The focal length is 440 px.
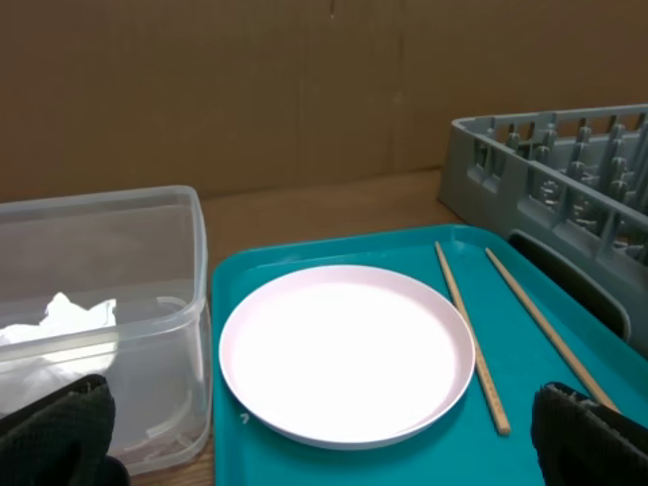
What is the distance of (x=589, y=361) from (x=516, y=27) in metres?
0.49

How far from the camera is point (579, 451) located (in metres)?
0.08

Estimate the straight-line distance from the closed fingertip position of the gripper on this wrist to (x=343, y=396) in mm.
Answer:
217

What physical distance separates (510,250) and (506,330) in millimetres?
111

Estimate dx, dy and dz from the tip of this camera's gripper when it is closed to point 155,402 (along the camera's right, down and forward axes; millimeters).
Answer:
(-96, 58, 156)

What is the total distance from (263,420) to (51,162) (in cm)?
44.8

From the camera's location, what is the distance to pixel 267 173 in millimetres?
615

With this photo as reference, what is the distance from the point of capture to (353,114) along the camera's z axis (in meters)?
0.61

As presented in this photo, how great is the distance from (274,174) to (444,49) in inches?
11.47

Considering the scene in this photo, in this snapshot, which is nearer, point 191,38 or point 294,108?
point 191,38

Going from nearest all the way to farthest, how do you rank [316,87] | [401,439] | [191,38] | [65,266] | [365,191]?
1. [401,439]
2. [65,266]
3. [191,38]
4. [316,87]
5. [365,191]

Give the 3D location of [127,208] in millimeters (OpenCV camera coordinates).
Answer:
(-159, -28, 355)

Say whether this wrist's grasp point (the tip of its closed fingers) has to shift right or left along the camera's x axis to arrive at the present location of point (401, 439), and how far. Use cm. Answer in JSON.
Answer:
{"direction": "right", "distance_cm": 4.7}

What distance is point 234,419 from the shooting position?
0.28 meters

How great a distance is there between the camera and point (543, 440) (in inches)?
3.60

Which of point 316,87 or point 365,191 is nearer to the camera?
point 316,87

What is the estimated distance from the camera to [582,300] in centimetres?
37.5

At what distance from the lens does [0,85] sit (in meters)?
0.48

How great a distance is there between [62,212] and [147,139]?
0.23 metres

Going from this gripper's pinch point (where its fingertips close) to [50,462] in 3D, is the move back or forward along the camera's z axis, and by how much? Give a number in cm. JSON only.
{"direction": "back", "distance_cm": 2.0}

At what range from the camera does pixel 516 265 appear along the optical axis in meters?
0.43

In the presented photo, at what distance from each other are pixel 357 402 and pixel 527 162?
0.958ft

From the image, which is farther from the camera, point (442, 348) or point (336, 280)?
point (336, 280)

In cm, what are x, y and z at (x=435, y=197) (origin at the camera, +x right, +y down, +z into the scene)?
(15.2, -6.2, 60.0)

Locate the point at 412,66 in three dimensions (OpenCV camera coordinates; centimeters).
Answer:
(12.1, -24.1, 59.9)

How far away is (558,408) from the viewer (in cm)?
8.6

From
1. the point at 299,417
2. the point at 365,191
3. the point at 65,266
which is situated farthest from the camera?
the point at 365,191
